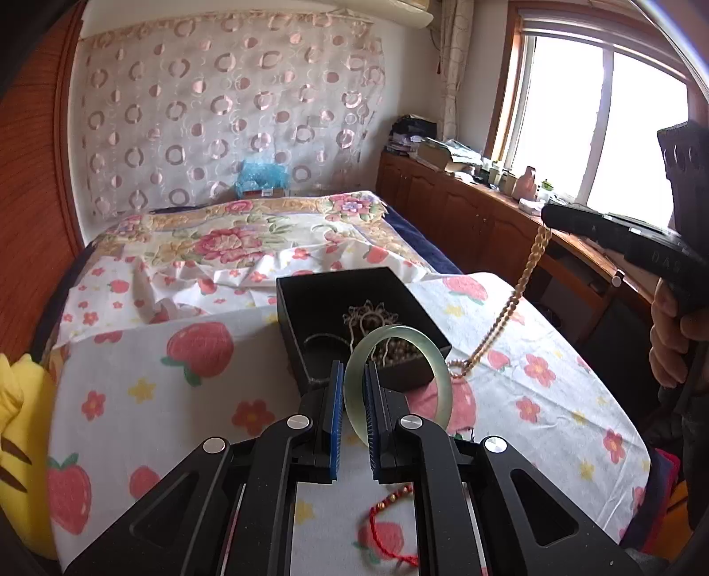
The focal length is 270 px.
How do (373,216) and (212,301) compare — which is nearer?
(212,301)

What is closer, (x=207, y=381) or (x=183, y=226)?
(x=207, y=381)

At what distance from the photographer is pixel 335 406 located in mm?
89

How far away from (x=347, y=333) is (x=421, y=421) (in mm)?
203

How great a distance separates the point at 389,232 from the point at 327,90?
4.258ft

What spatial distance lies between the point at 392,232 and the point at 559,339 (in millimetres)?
933

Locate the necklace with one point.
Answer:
(523, 284)

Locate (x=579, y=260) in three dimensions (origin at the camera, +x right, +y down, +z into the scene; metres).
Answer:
(1.134, -0.205, 1.017)

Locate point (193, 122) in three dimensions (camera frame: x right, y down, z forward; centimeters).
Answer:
(-106.0, -117.9, 127.9)

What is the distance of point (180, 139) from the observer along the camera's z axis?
1.30 m

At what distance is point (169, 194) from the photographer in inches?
58.73

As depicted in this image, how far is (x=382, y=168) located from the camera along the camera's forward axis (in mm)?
2085

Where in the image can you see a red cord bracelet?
[390,532]

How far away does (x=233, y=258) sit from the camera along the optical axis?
0.87m

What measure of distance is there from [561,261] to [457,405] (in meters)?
1.21

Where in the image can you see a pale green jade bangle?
(439, 377)

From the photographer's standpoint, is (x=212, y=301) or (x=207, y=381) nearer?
(x=207, y=381)

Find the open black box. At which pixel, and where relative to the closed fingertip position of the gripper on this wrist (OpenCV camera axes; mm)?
(306, 301), offset (-49, -34, 149)

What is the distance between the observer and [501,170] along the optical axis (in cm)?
148.0

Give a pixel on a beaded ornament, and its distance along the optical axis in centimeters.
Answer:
(372, 315), 29.0 centimeters

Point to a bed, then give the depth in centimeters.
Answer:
(248, 239), 97.8 centimeters

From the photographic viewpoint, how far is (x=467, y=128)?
1.66 metres

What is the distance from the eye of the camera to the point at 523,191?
1.29 m
